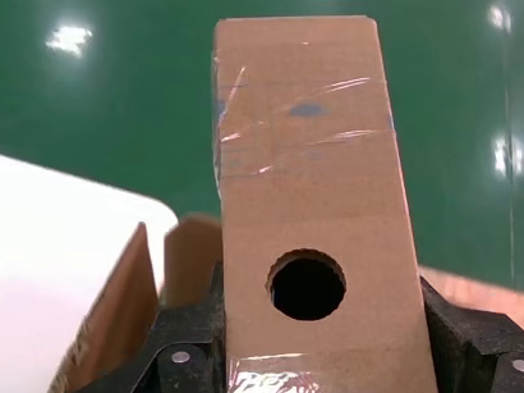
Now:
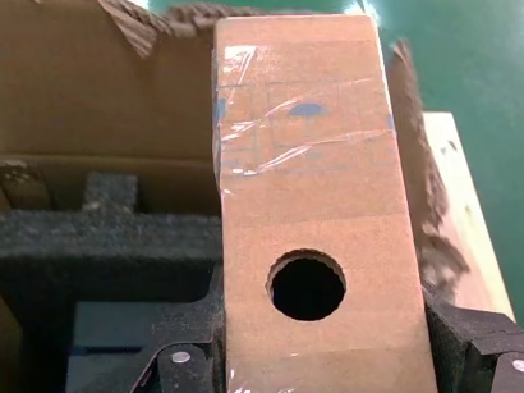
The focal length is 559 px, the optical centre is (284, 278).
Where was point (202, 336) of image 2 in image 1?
on the gripper
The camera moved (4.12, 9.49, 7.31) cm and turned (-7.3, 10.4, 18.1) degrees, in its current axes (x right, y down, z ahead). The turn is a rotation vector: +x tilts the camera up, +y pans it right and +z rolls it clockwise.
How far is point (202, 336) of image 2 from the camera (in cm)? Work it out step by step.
Same point in image 1: it moves with the camera, so can't triangulate
Estimated depth ≈ 12.3 cm
